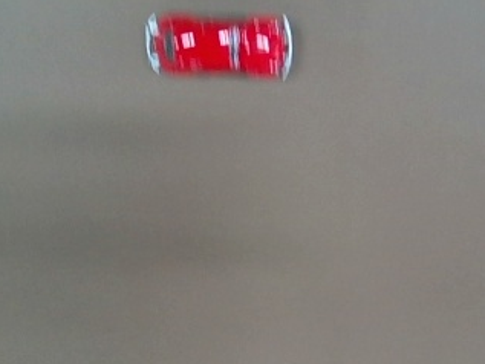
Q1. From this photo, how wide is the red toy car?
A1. 4.2 centimeters

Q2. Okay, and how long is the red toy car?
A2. 11.7 centimeters

